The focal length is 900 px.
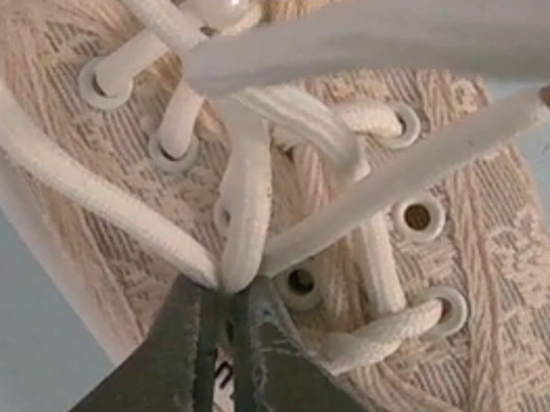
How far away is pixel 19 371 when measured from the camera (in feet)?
0.652

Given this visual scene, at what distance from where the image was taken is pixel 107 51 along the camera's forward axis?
150 millimetres

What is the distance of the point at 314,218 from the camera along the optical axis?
0.469 ft

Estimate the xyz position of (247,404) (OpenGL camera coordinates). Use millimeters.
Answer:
(-3, -21, -94)

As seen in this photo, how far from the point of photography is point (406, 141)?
155 mm

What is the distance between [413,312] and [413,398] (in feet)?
0.054

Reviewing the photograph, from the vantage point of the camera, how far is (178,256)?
132 mm

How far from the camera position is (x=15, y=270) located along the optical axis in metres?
0.197

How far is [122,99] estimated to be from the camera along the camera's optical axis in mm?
150

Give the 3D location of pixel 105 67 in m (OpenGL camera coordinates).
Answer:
(-0.028, 0.023, -0.147)

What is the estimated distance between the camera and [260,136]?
0.458ft

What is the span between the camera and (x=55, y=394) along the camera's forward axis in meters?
0.200

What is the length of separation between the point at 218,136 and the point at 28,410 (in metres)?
0.089

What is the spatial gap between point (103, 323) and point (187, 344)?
1.88 inches

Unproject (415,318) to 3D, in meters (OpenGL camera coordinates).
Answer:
(0.024, -0.019, -0.155)

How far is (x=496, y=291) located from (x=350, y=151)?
41mm
